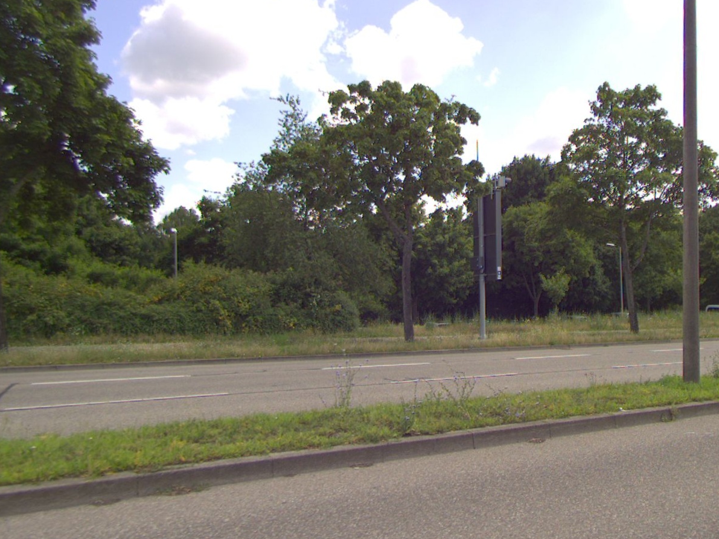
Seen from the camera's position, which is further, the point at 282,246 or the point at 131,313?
the point at 282,246

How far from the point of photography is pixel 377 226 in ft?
77.6

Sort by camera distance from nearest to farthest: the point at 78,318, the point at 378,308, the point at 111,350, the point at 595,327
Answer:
the point at 111,350
the point at 78,318
the point at 595,327
the point at 378,308

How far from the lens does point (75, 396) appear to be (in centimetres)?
933

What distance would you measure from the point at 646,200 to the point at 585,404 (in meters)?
22.8

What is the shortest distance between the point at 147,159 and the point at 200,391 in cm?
1054

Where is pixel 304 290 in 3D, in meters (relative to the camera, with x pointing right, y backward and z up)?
(-2.38, -26.67, -0.91)

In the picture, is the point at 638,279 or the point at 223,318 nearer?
the point at 223,318

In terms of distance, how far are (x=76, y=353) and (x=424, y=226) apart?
105ft

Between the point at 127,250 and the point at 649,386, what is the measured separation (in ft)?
133

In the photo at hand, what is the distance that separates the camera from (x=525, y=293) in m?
52.3

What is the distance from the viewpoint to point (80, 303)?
73.6 feet

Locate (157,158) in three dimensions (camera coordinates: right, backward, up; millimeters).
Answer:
(-5921, -18333, 3144)

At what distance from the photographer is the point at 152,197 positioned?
61.4 ft

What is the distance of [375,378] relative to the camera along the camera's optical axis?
11028 millimetres

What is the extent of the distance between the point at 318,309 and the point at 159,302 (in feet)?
20.6

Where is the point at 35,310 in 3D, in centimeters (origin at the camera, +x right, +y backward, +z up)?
(-508, -985, -64)

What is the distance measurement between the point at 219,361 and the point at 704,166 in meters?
21.8

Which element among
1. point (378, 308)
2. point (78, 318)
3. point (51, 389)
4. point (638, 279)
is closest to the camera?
point (51, 389)

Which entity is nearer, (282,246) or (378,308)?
(282,246)

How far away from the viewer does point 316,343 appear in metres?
18.3

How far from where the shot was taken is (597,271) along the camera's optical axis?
52.7m

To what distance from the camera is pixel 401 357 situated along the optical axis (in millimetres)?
16483
